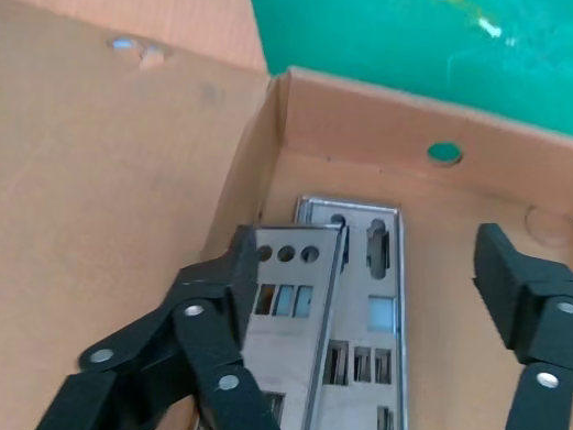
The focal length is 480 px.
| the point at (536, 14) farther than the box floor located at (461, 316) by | 14 cm |
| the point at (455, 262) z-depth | 23 cm |
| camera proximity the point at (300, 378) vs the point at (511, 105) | the point at (300, 378) |
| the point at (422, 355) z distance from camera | 20 cm |
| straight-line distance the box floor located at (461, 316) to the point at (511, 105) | 16 cm |
